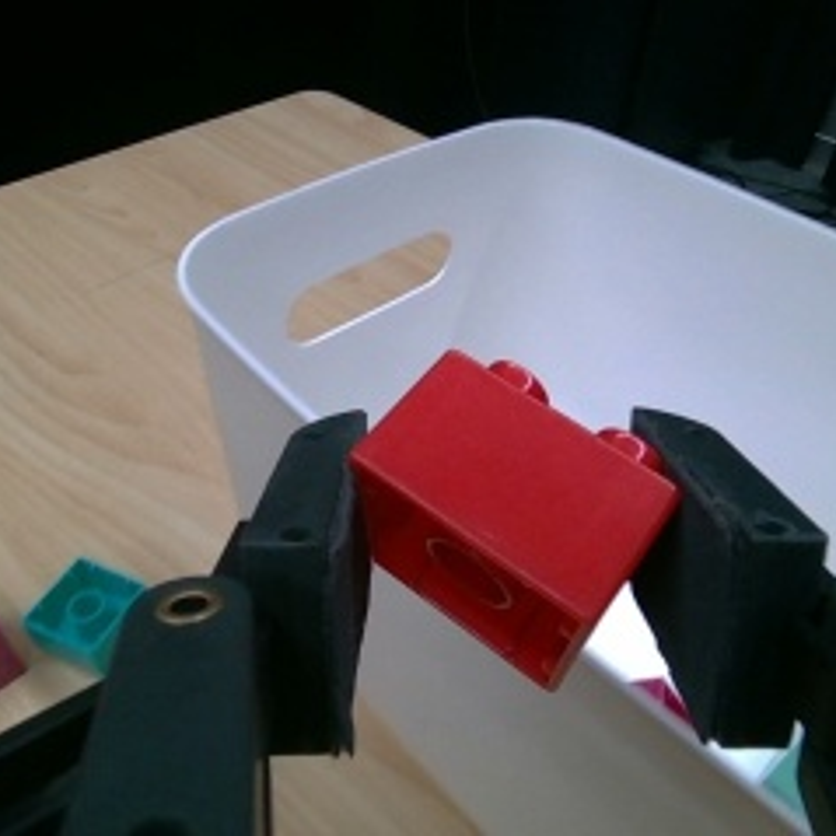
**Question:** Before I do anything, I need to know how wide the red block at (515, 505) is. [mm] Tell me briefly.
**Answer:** About 33mm.

